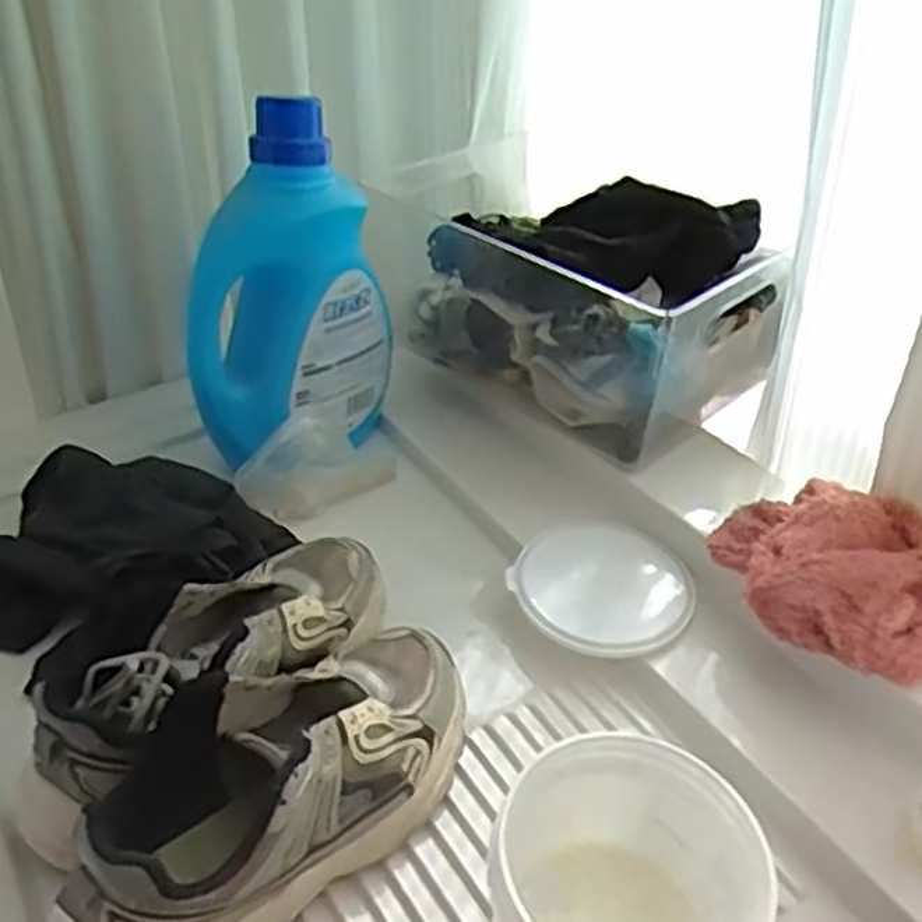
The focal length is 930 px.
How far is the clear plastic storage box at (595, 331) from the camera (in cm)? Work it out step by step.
Opposite edges: (410, 326), (773, 360)
Actual span: about 30.2 cm
Span in the image = sqrt((773 - 410)^2 + (360 - 326)^2) = 365 px
Depth = focal length * actual span / span in the image = 930 * 30.2 / 365 = 76.9 cm
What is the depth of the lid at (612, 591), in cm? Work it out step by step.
Opposite edges: (507, 586), (695, 586)
Actual span: about 12.8 cm
Span in the image = 695 - 507 = 188 px
Depth = focal length * actual span / span in the image = 930 * 12.8 / 188 = 63.3 cm
